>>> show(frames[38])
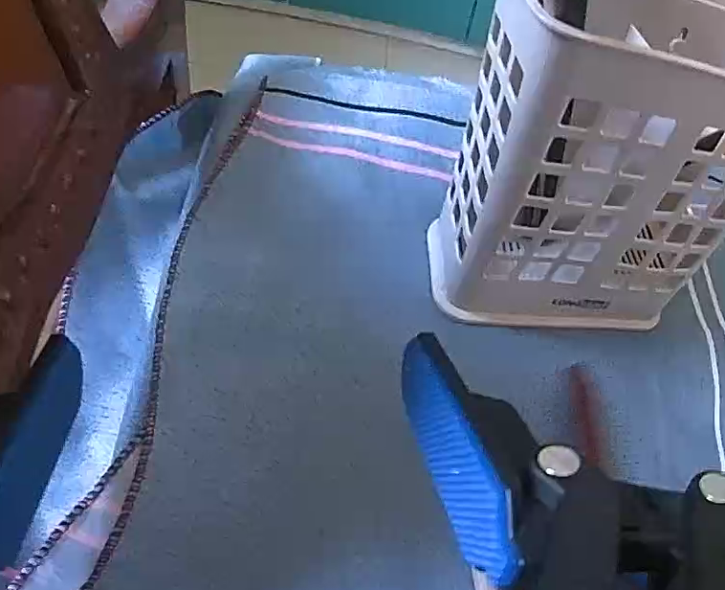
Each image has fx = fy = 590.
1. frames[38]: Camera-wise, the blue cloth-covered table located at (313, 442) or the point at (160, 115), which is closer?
the blue cloth-covered table located at (313, 442)
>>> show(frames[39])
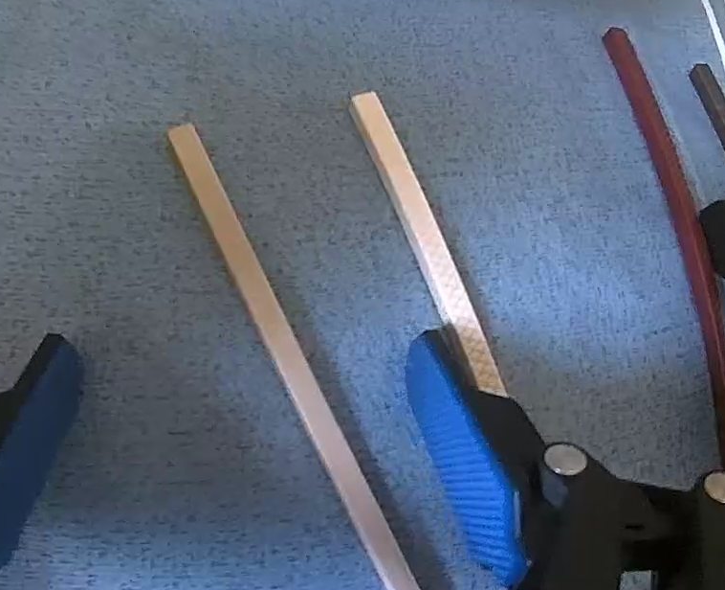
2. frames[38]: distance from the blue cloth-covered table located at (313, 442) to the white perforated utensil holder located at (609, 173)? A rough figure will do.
153 millimetres
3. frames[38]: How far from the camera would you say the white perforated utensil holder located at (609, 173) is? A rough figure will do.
209 millimetres
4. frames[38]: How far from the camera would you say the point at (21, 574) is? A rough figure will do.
157 millimetres
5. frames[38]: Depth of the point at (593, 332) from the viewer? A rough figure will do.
290 millimetres
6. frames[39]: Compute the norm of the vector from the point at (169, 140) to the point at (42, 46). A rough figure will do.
46 millimetres
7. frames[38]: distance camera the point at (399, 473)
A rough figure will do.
228 millimetres
